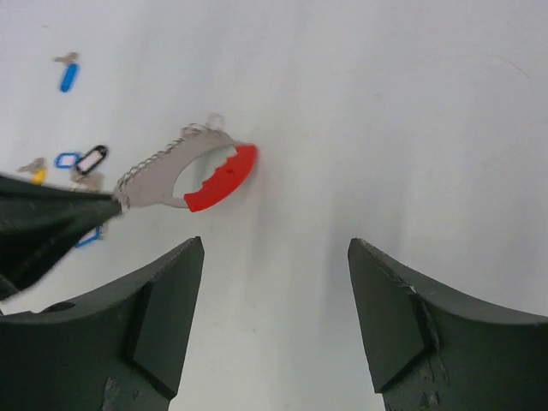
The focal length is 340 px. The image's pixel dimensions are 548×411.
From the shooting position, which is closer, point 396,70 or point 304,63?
point 396,70

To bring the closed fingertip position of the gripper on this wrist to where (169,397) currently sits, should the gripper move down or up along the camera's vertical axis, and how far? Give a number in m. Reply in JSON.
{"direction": "down", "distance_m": 0.044}

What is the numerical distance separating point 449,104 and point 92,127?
431 millimetres

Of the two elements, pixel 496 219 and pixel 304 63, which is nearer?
pixel 496 219

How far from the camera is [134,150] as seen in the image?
0.408 m

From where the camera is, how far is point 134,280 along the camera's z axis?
9.6cm

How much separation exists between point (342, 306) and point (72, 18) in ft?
1.986

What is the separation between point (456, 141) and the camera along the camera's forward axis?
27.5 centimetres

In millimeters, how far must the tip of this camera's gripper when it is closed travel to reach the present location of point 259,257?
165

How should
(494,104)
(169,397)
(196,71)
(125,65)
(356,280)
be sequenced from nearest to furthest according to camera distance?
(169,397), (356,280), (494,104), (196,71), (125,65)

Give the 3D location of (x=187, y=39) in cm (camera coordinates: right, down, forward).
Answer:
(-11.5, -21.4, 42.4)

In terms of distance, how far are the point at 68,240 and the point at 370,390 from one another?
0.784 feet

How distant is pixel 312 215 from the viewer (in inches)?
11.95

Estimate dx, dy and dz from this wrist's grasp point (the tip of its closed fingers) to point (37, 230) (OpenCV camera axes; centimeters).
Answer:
(-12.6, -0.5, 2.5)

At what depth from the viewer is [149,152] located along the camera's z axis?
0.397 meters

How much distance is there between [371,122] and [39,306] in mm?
432

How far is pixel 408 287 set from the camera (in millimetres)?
89

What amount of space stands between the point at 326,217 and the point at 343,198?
2.3 cm

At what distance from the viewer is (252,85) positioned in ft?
1.205

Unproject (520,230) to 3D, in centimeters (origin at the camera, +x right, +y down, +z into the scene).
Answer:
(17.8, 1.7, 24.3)

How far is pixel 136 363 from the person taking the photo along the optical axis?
81mm

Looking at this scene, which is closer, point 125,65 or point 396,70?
point 396,70

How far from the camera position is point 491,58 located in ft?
0.925

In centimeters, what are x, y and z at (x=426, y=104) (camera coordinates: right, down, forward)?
(13.1, -9.1, 29.2)

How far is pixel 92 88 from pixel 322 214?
387mm

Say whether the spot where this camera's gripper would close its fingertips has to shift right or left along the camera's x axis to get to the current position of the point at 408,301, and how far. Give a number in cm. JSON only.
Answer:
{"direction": "right", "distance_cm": 3.3}

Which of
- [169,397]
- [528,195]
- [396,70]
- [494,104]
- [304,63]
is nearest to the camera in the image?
[169,397]
